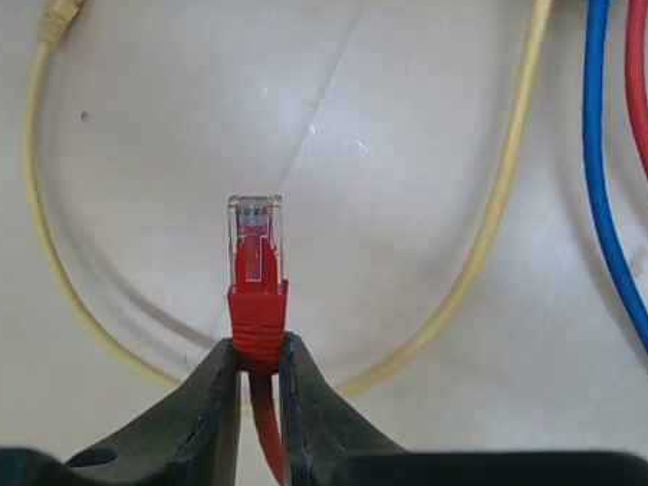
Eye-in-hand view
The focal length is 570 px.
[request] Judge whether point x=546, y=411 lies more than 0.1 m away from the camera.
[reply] yes
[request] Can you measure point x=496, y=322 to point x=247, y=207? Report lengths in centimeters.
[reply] Estimated: 13.9 cm.
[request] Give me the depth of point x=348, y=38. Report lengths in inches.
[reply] I'd estimate 9.4 in.
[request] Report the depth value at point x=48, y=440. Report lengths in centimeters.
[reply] 28.0 cm, roughly.
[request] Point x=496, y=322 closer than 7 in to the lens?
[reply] no
